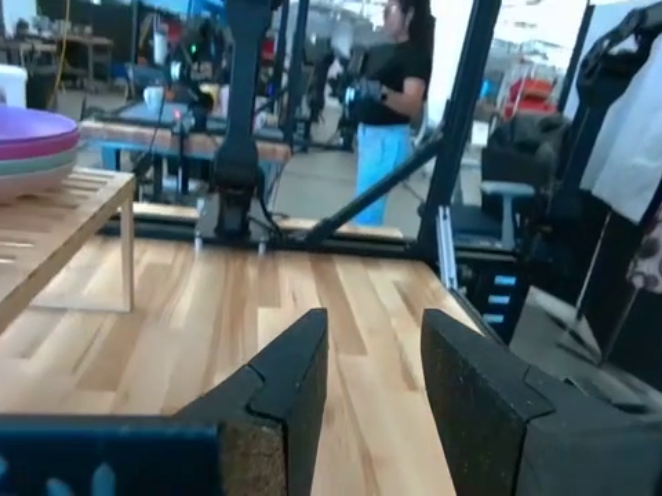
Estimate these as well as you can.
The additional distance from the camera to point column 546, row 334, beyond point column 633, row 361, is 0.37 m.
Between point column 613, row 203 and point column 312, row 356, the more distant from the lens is point column 613, row 203.
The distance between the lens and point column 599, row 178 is 2.42 m.
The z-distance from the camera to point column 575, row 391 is 0.07 m.
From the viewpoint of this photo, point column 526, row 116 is 2.44 m away.
